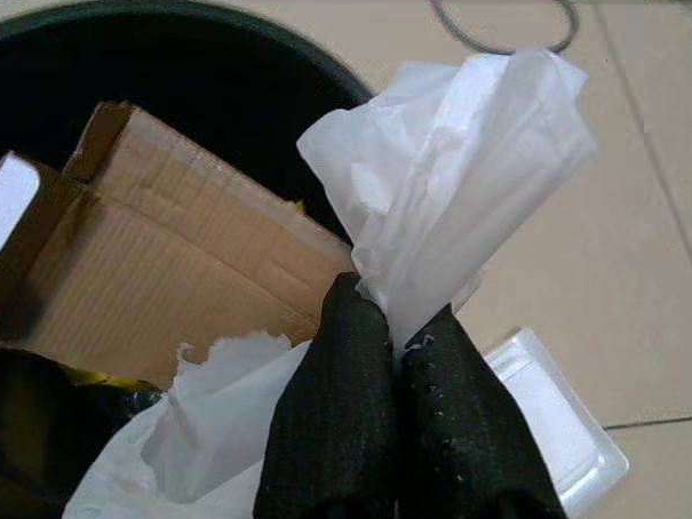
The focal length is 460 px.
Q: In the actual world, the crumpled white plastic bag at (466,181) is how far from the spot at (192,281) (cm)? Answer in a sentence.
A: Measured point to point, the crumpled white plastic bag at (466,181) and the spot at (192,281) are 23.1 cm apart.
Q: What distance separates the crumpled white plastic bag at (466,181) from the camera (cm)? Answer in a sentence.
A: Seen from the camera, the crumpled white plastic bag at (466,181) lies at a depth of 7.3 cm.
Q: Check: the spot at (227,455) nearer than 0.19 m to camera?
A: Yes
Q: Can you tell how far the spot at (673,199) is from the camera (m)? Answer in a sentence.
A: Measured from the camera, the spot at (673,199) is 0.561 m away.
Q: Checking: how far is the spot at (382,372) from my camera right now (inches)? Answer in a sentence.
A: The spot at (382,372) lies at roughly 2.5 in from the camera.
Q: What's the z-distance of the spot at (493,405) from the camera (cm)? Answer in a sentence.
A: In camera coordinates, the spot at (493,405) has a depth of 6.1 cm.
